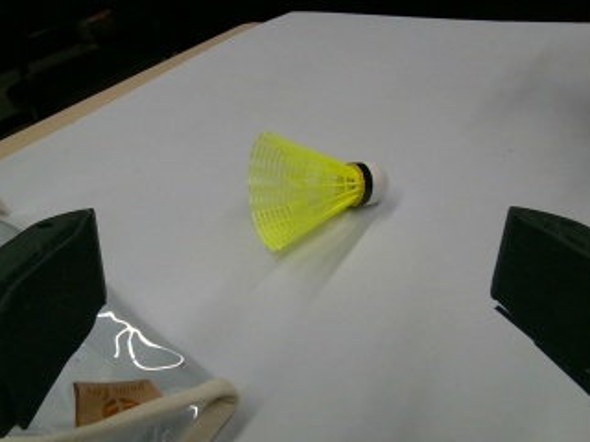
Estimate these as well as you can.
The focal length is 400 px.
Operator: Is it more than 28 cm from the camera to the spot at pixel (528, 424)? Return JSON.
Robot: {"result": false}
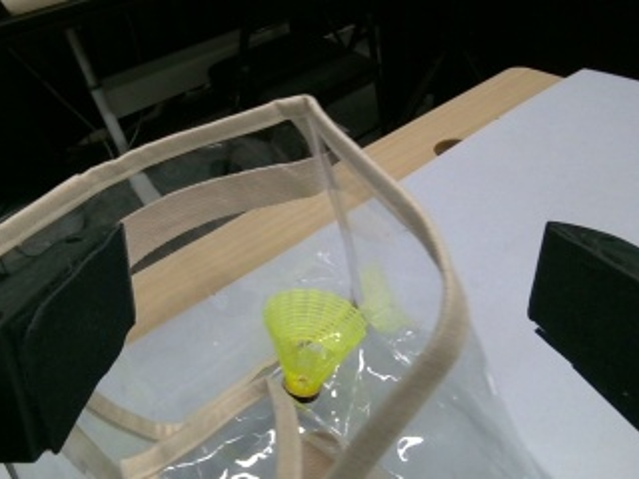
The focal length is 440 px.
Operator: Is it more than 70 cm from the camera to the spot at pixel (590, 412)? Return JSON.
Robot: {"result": false}
